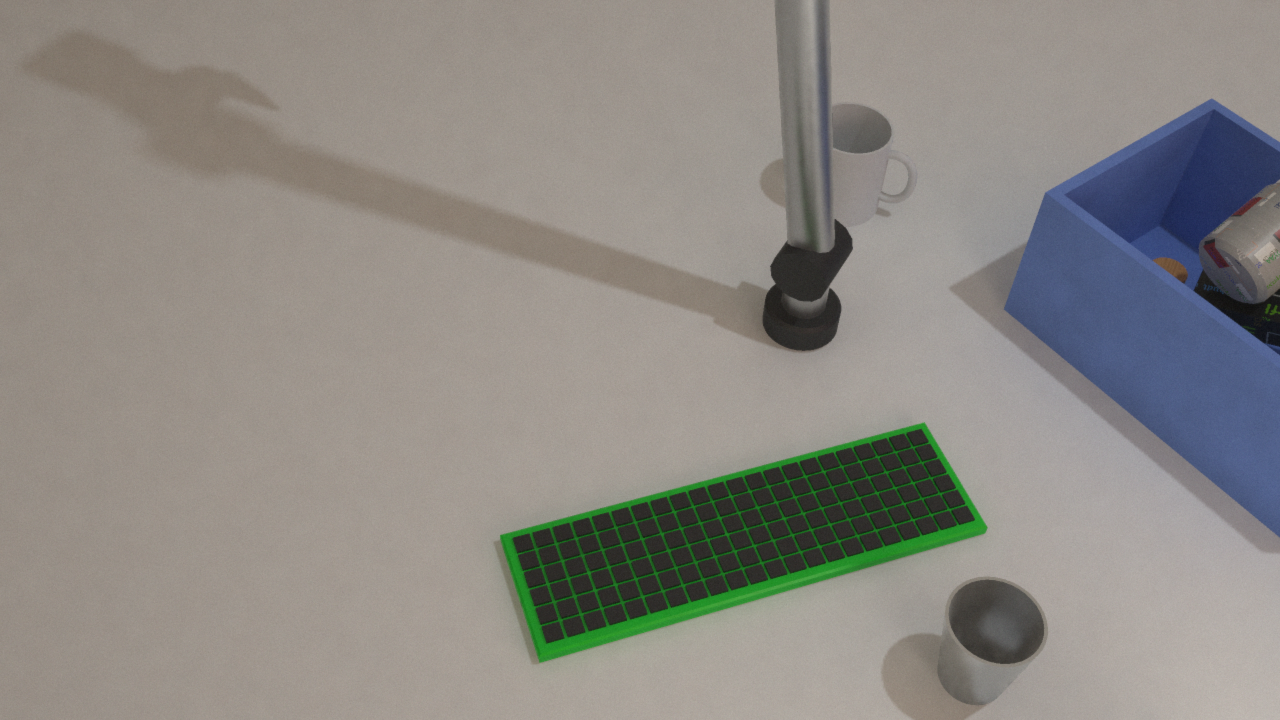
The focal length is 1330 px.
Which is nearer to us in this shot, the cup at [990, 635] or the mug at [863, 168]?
cup

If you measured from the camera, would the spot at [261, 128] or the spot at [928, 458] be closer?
spot at [928, 458]

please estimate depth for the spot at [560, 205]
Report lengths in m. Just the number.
1.52

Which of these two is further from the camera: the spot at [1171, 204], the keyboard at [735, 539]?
spot at [1171, 204]

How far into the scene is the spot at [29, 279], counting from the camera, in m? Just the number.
1.42

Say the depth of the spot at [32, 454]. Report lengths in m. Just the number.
1.27

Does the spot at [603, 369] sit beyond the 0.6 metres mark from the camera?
Yep.

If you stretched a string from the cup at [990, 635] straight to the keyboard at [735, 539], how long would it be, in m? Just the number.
0.24

